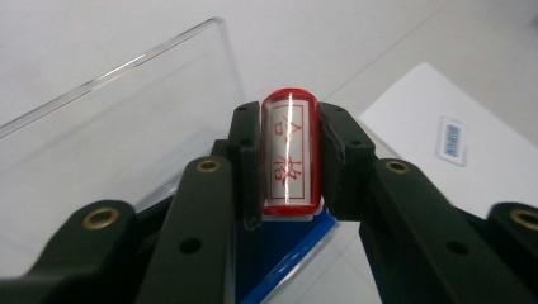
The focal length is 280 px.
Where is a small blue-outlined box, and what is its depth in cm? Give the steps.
Location: (451, 152)
Endpoints: (438, 140), (466, 143)
Apparent size = sqrt((466 - 438)^2 + (143 - 140)^2) = 28 px
Actual size ≈ 2.4 cm
Distance = focal length * actual size / apparent size = 280 * 2.4 / 28 = 24.0 cm
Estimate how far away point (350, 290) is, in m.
0.175
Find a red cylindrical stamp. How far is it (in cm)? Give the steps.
Location: (289, 124)
Endpoints: (288, 89), (292, 215)
Apparent size = sqrt((292 - 288)^2 + (215 - 89)^2) = 126 px
Actual size ≈ 4.7 cm
Distance = focal length * actual size / apparent size = 280 * 4.7 / 126 = 10.4 cm
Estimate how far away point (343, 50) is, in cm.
26.1
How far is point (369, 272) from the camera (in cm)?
18.0
